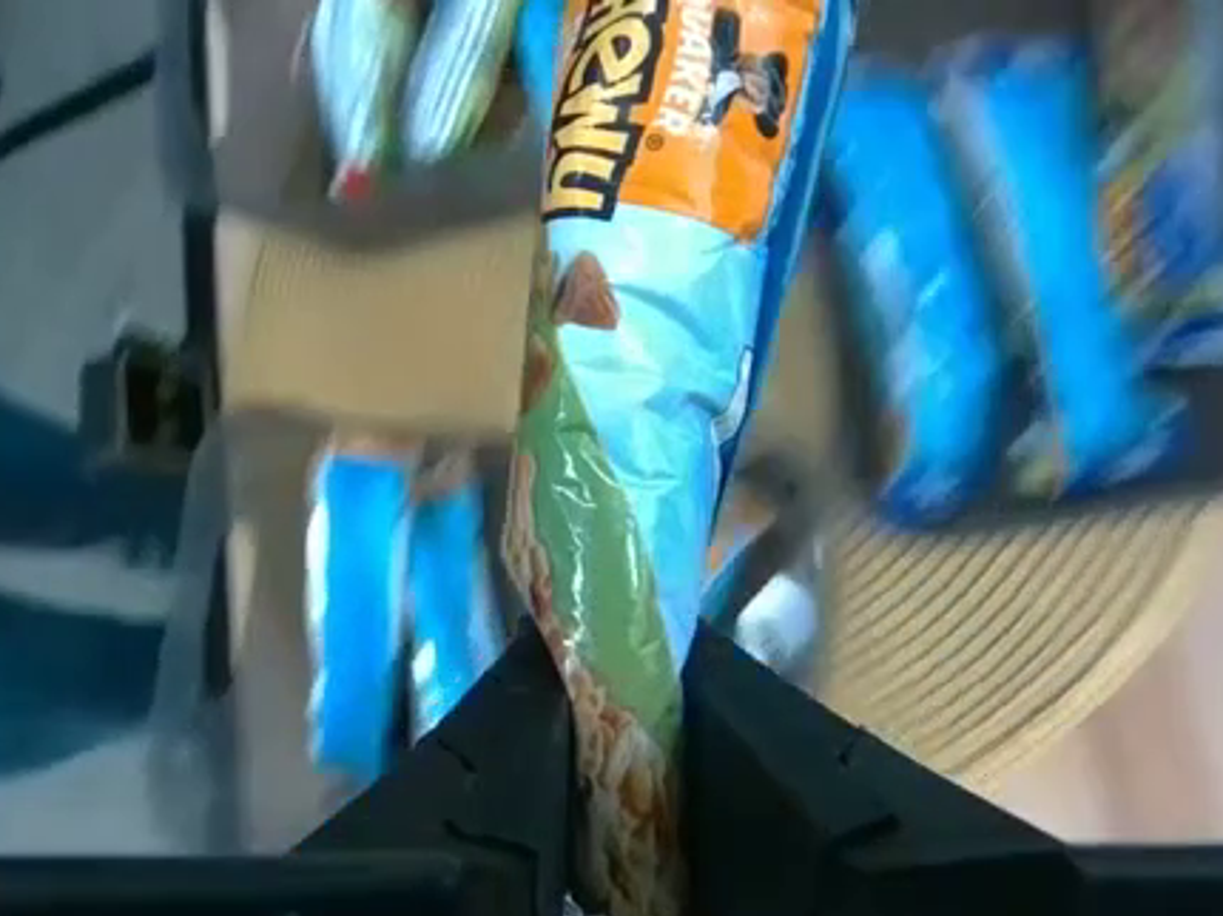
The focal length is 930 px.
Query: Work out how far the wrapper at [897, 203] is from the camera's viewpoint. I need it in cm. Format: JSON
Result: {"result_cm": 25.6}
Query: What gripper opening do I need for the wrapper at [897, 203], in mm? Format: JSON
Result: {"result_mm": 35}
